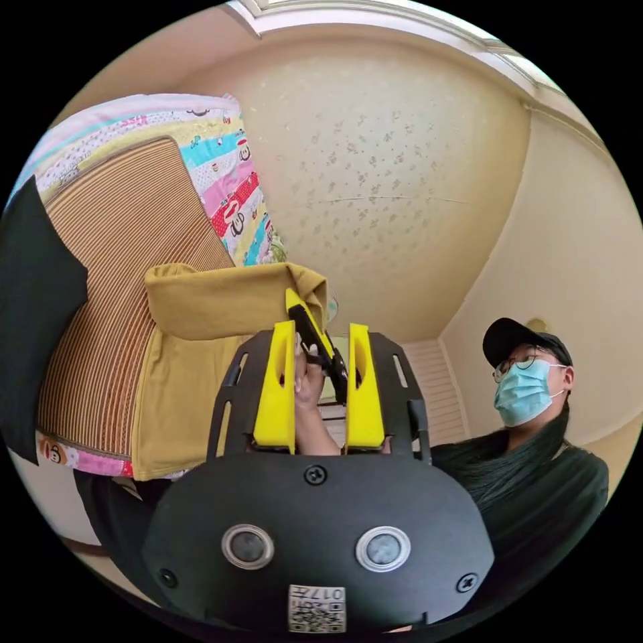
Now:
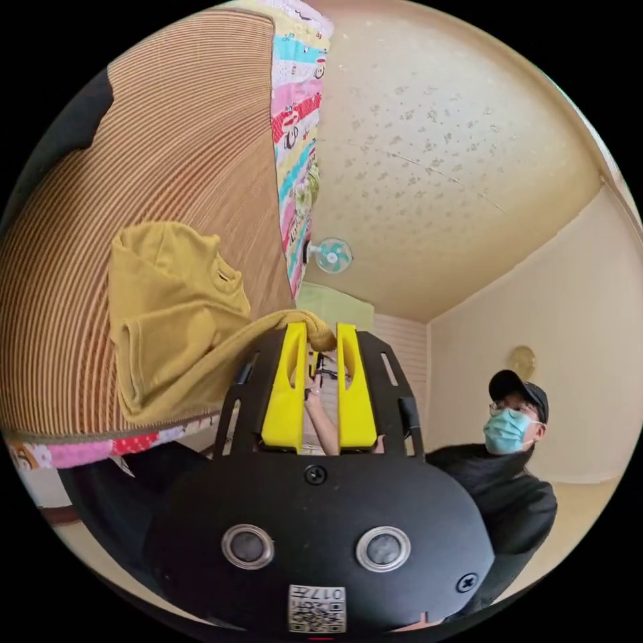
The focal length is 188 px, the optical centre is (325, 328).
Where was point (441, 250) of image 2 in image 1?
[417, 265]
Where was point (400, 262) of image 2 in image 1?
[385, 291]
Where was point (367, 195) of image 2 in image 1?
[330, 244]
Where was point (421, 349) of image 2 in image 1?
[440, 365]
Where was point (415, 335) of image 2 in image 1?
[430, 353]
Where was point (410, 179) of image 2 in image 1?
[359, 215]
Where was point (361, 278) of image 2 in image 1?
[356, 319]
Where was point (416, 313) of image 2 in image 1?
[423, 331]
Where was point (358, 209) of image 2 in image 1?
[327, 259]
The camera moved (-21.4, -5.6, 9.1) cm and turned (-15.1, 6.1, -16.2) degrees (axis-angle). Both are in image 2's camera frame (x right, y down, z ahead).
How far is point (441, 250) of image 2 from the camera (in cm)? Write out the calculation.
Match in image 1: (417, 265)
Lens distortion: too large to triangulate
Depth ≈ 187.1 cm
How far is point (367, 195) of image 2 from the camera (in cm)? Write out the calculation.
Match in image 1: (330, 244)
Lens distortion: too large to triangulate
Depth ≈ 143.5 cm
